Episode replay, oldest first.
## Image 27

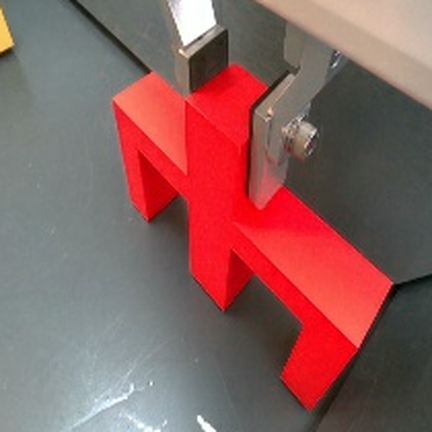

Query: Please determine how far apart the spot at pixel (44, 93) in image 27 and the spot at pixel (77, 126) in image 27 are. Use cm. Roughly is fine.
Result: 5 centimetres
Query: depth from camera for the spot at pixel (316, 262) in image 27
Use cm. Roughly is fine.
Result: 14 centimetres
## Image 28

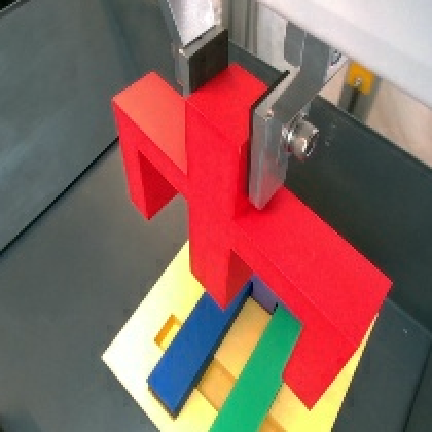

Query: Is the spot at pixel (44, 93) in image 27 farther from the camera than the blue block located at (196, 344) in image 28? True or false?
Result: False
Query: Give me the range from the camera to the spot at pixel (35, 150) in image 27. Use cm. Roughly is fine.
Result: 25 centimetres
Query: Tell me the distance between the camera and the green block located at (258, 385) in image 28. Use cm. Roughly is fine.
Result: 32 centimetres
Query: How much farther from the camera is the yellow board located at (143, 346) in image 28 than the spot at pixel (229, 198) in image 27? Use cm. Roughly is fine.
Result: 22 centimetres
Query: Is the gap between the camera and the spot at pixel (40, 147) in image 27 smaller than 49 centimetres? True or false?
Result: True
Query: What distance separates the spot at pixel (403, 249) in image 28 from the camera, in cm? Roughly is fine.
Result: 40 centimetres
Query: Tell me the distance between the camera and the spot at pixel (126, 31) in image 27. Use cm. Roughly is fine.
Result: 31 centimetres
